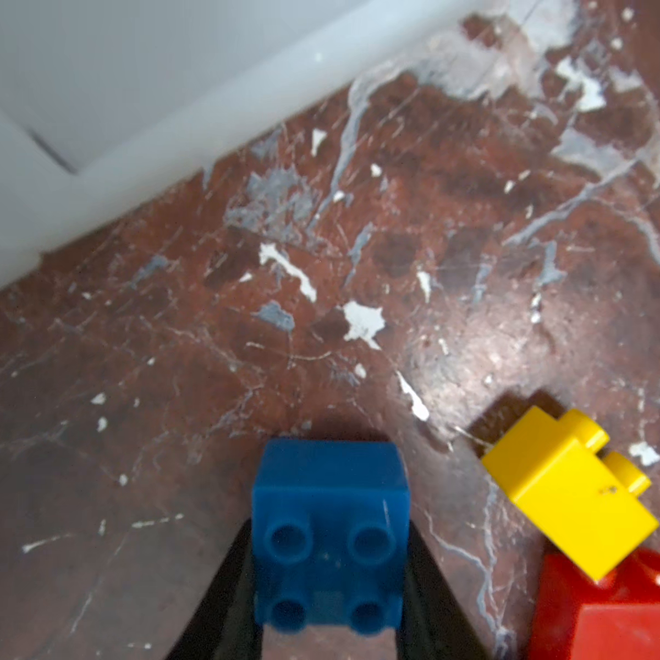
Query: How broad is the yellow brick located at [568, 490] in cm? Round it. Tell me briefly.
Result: Edge to edge, the yellow brick located at [568, 490] spans 2cm.
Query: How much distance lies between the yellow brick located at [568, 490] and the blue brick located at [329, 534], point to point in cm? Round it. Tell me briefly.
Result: The yellow brick located at [568, 490] and the blue brick located at [329, 534] are 5cm apart.
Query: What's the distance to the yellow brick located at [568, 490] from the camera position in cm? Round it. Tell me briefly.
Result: The yellow brick located at [568, 490] lies at roughly 8cm from the camera.
